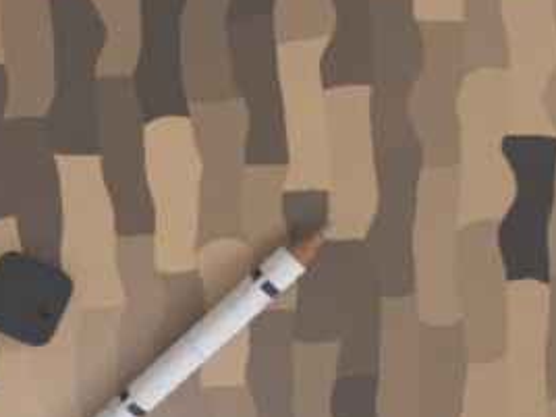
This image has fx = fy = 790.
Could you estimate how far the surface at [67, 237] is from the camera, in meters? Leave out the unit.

0.212

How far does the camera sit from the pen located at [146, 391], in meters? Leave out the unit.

0.211

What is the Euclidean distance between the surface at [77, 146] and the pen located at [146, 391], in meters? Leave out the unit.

0.069

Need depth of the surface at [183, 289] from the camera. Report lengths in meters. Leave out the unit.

0.217

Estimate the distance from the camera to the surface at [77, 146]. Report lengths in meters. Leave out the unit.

0.208

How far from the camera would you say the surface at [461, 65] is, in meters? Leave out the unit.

0.215

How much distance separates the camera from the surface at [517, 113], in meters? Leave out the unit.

0.218

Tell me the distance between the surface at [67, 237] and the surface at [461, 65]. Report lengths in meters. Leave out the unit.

0.116

